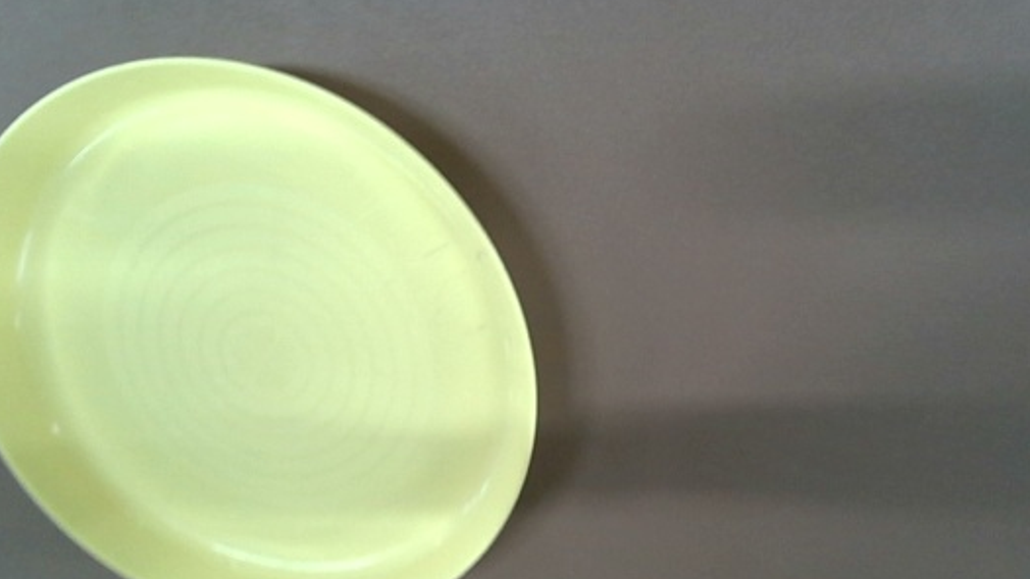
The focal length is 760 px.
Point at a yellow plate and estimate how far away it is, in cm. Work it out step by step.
Location: (238, 338)
Edge pixels: (18, 119), (467, 568)
Size in pixels = √((467 - 18)² + (568 - 119)²) = 635 px
Actual size ≈ 18.5 cm
Depth = focal length · actual size / size in pixels = 760 · 18.5 / 635 = 22.1 cm
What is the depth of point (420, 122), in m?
0.211
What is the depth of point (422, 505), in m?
0.250
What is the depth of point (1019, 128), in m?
0.190
